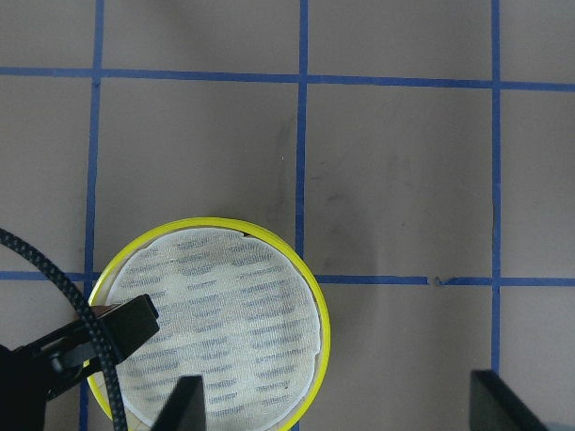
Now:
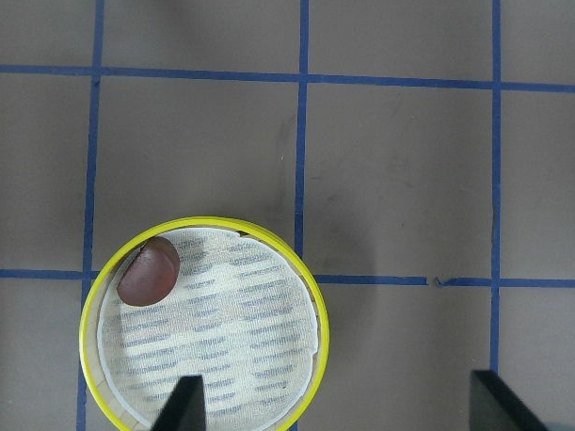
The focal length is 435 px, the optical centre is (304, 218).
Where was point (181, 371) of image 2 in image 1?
[183, 371]
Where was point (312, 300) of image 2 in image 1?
[314, 300]
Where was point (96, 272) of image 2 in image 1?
[98, 273]
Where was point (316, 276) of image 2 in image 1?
[317, 276]
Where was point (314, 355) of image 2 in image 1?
[317, 355]
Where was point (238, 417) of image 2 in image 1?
[240, 417]
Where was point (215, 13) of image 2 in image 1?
[215, 15]
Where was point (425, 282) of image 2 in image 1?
[426, 282]
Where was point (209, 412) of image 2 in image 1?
[211, 412]
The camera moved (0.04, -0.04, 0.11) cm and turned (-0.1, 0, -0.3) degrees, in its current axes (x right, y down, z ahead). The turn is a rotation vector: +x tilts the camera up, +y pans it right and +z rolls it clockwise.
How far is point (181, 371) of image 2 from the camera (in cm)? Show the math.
Same point in image 1: (183, 371)
Lens distortion: small
Without the rotation = (183, 371) rotated by (0.1, 0, 0.3) degrees = (182, 370)
Parallax in x = 182 - 181 = 1 px, too small to triangulate
Depth ≈ 42.5 cm
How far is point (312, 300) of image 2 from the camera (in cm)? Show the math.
Same point in image 1: (314, 300)
Lens distortion: small
Without the rotation = (314, 300) rotated by (0.1, 0, 0.3) degrees = (314, 299)
Parallax in x = 314 - 312 = 2 px, too small to triangulate
Depth ≈ 41.6 cm
